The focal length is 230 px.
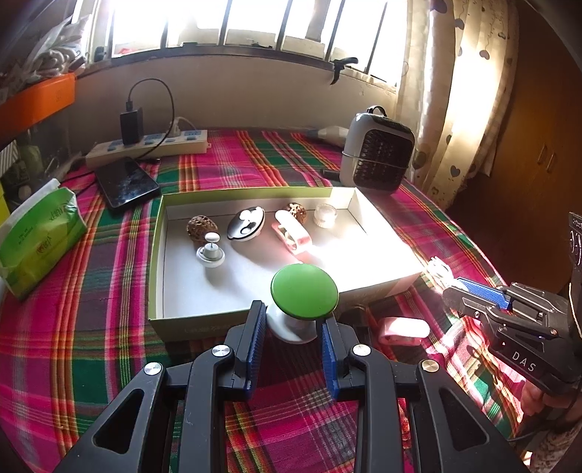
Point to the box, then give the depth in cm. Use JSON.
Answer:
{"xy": [186, 323], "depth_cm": 12.8}

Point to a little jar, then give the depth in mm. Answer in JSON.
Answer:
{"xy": [325, 215], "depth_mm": 267}

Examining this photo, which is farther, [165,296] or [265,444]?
[165,296]

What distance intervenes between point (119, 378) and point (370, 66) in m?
0.83

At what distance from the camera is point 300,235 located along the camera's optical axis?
223 millimetres

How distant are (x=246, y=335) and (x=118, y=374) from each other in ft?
0.41

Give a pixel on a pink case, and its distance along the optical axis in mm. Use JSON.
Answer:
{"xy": [403, 329], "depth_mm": 163}

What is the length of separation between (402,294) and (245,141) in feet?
1.37

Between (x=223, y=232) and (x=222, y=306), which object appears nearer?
(x=222, y=306)

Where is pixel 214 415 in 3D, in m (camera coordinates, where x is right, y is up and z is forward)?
(-0.021, -0.047, 0.044)

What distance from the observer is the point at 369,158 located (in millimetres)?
322

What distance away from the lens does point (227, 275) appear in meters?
0.20

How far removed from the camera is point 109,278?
0.16 meters

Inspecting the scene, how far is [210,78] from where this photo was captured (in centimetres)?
41.9

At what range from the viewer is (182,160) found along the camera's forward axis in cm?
34.8

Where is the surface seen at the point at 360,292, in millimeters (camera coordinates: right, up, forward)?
(56, -45, 176)

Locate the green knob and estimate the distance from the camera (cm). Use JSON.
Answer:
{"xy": [304, 291], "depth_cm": 10.6}

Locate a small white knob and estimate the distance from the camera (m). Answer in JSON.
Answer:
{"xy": [210, 252], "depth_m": 0.189}

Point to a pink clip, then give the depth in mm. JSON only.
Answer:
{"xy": [292, 236], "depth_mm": 221}

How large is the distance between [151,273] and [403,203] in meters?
0.40

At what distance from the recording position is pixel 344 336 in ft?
0.29

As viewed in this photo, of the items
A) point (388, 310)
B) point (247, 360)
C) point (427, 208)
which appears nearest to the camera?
point (247, 360)

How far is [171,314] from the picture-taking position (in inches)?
6.12
